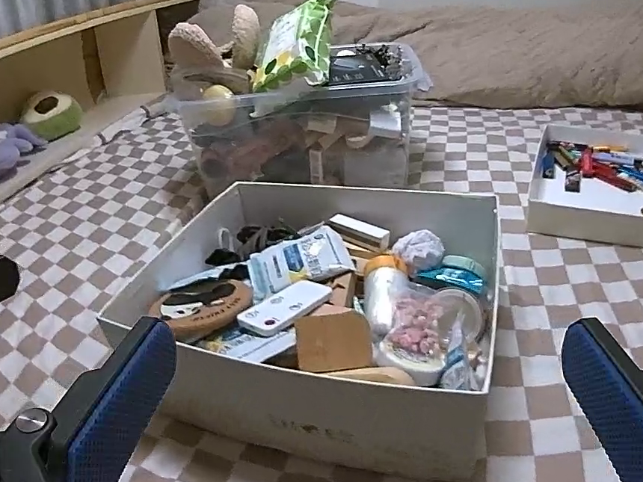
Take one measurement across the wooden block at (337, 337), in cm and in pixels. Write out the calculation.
True span ~ 5.4 cm
Opposite edges: (296, 342), (370, 334)
Span in pixels = sqrt((370 - 296)**2 + (342 - 334)**2) = 74 px
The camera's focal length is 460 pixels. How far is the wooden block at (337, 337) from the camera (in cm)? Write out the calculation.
Depth = focal length * true span / span in pixels = 460 * 5.4 / 74 = 33.6 cm
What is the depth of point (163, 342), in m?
0.101
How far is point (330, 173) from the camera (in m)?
0.695
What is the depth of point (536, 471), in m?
0.289
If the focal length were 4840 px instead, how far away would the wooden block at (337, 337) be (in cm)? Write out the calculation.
Depth = focal length * true span / span in pixels = 4840 * 5.4 / 74 = 353.2 cm
